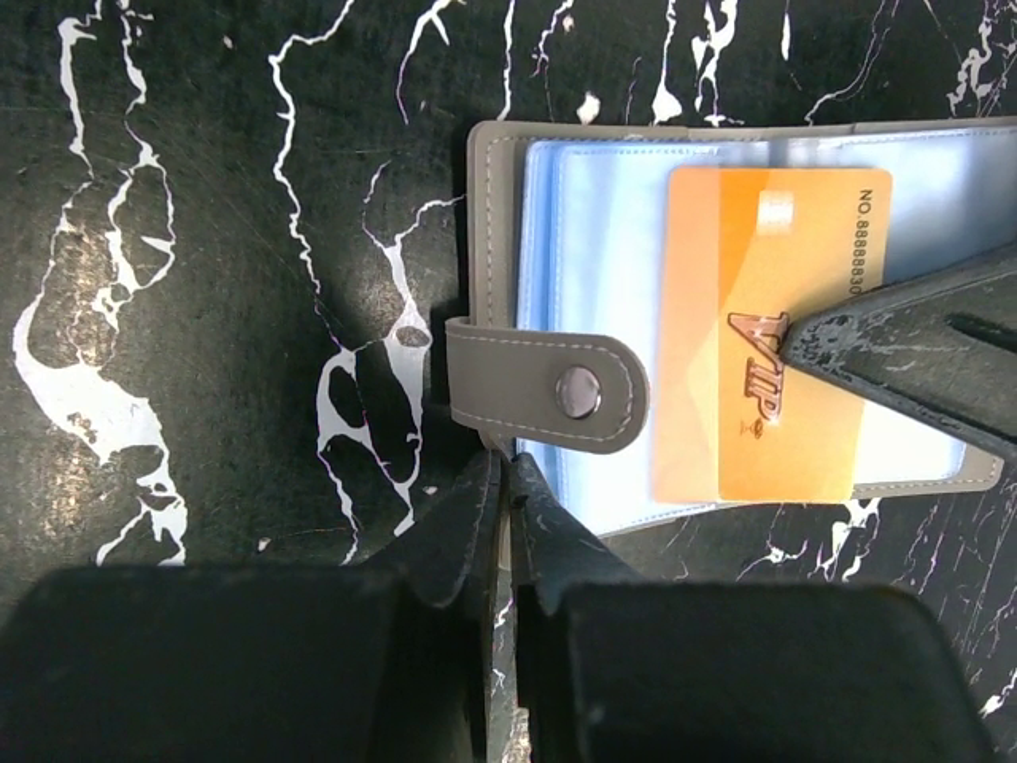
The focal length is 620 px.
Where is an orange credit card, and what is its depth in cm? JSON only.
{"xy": [771, 247], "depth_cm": 15.0}
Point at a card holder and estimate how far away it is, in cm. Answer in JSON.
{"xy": [499, 183], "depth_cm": 13.6}
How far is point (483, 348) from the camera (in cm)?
12.5
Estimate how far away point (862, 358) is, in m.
0.147
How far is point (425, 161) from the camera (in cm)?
13.2
